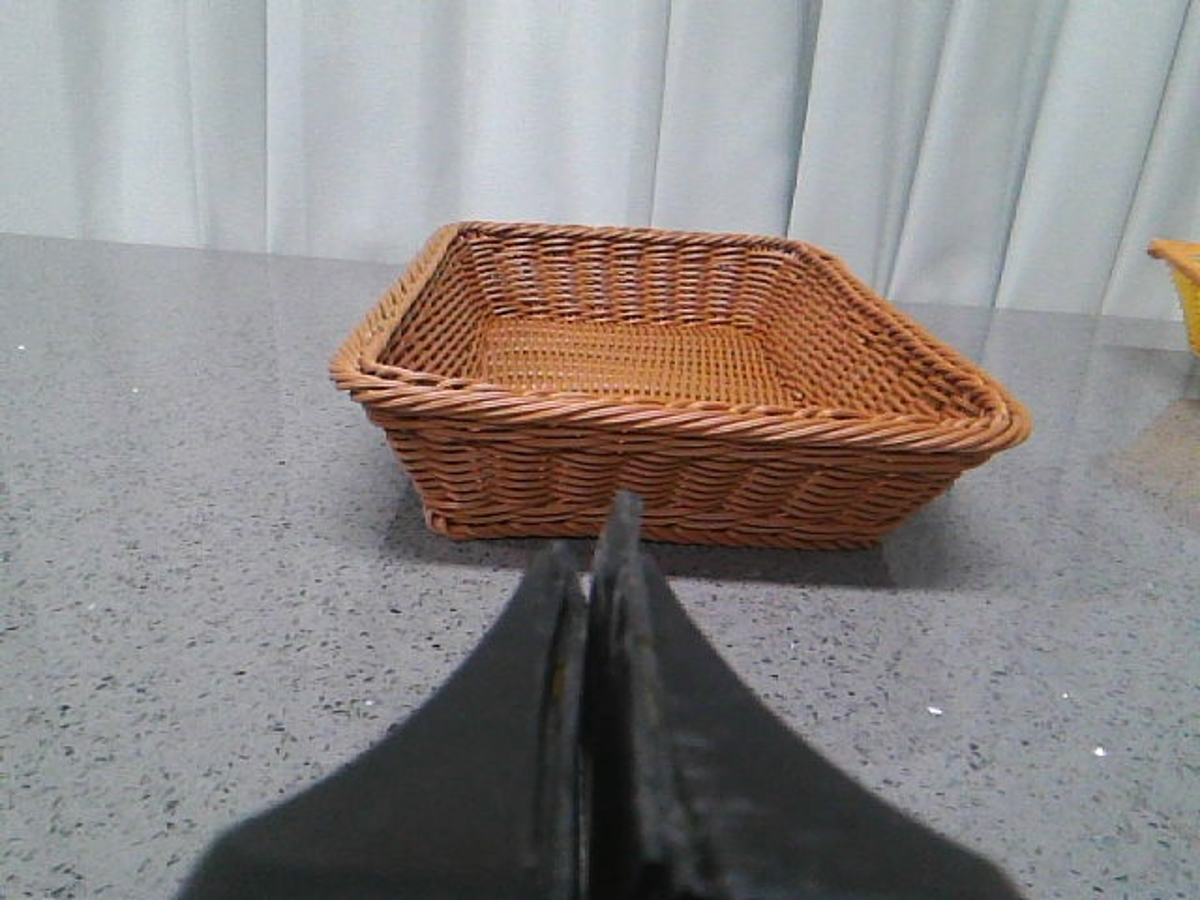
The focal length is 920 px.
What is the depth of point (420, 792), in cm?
6.4
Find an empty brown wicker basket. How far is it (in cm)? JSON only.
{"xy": [675, 428], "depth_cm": 28.9}
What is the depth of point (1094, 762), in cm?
25.3
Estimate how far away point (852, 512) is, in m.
0.327
